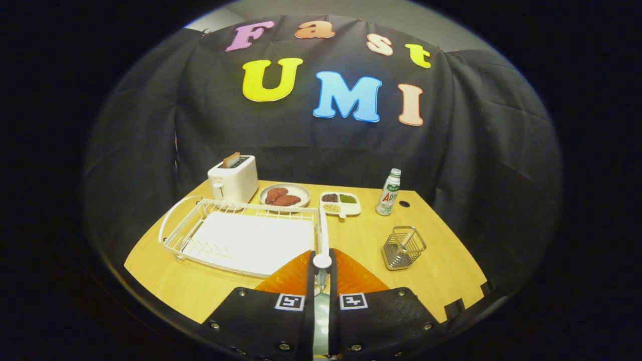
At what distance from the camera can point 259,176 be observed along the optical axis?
2.840ft

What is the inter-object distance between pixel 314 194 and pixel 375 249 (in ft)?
1.290

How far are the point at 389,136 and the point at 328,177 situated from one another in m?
0.443

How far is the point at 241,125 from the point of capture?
726 mm

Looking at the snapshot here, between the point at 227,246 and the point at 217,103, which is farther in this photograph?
the point at 217,103

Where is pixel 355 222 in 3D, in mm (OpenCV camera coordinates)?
(106, 141, 555)

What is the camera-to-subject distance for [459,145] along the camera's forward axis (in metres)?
0.710

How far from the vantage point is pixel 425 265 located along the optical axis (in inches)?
13.63

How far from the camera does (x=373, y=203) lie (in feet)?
2.265

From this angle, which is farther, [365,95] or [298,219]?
[365,95]

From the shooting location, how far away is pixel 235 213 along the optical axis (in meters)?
0.513

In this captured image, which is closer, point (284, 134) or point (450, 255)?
point (450, 255)

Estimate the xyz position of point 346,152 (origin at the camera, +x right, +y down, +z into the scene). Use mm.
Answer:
(112, -215, 856)

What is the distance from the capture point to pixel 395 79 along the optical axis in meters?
0.672

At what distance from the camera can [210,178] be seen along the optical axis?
1.453 feet

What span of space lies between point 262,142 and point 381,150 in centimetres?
65.3

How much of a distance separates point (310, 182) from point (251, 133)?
1.481 ft
